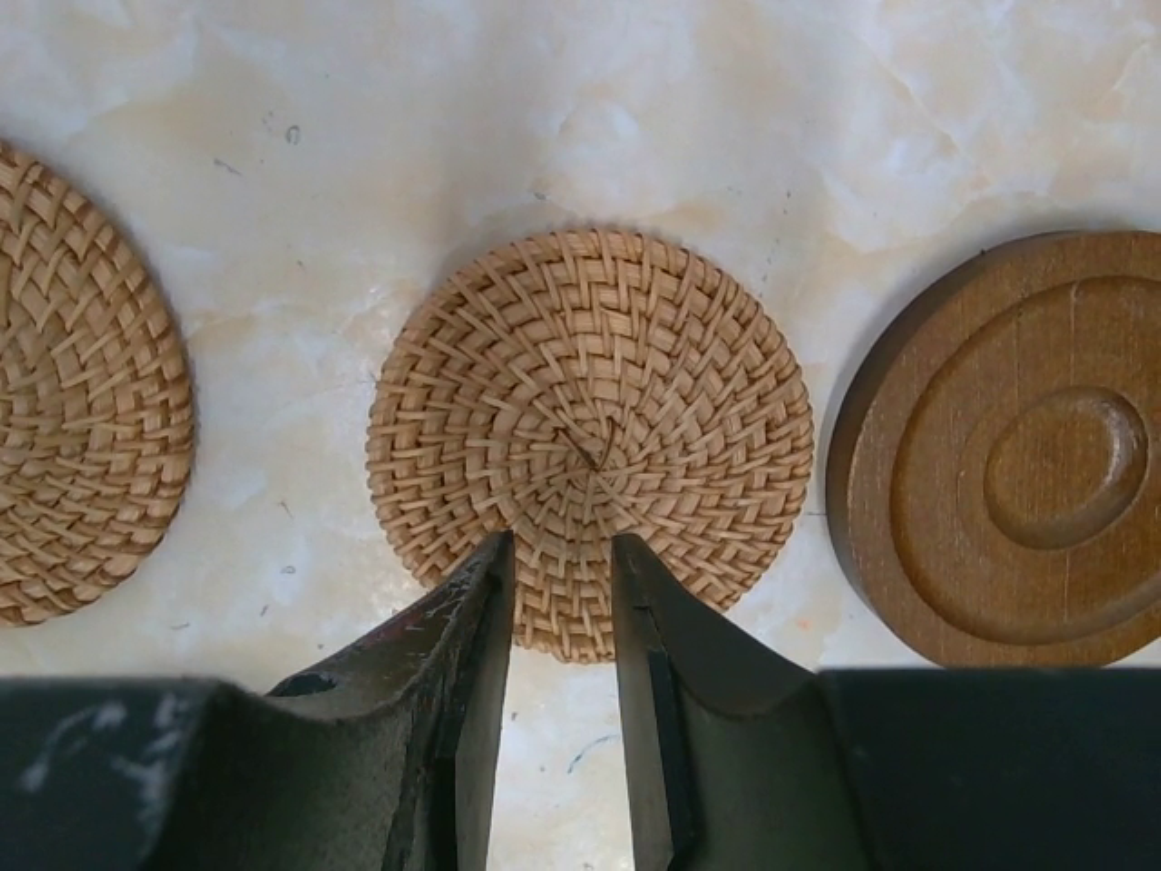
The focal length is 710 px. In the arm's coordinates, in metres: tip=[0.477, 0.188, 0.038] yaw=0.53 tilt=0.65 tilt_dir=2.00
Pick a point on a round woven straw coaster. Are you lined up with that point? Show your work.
Round woven straw coaster: pixel (590, 385)
Where the gripper would land if it went straight down: (559, 520)
Error right in the image ≈ 0.007 m
Error up in the image ≈ 0.031 m
Image right, in the arm's axes = (cos(yaw), sin(yaw)) = (cos(0.53), sin(0.53)) = (0.863, 0.506)
Image up, in the arm's axes = (-sin(yaw), cos(yaw)) = (-0.506, 0.863)
Move = error right × image right + error up × image up = 0.007 × (0.863, 0.506) + 0.031 × (-0.506, 0.863) = (-0.010, 0.030) m
Goal = tip + move = (0.477, 0.188) + (-0.010, 0.030) = (0.467, 0.218) m
Distance to move = √((-0.010)² + 0.030²) = 0.032 m
Lined up (within 0.02 m)? 0.032 ≥ 0.02, so no
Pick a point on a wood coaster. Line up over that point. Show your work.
Wood coaster: pixel (993, 470)
Where the gripper would land if it went straight down: (559, 520)
Error right in the image ≈ 0.103 m
Error up in the image ≈ 0.010 m
Image right, in the arm's axes = (cos(yaw), sin(yaw)) = (cos(0.53), sin(0.53)) = (0.863, 0.506)
Image up, in the arm's axes = (-sin(yaw), cos(yaw)) = (-0.506, 0.863)
Move = error right × image right + error up × image up = 0.103 × (0.863, 0.506) + 0.010 × (-0.506, 0.863) = (0.084, 0.061) m
Goal = tip + move = (0.477, 0.188) + (0.084, 0.061) = (0.561, 0.249) m
Distance to move = √(0.084² + 0.061²) = 0.104 m
Lined up to begin with (within 0.02 m)? 0.104 ≥ 0.02, so no
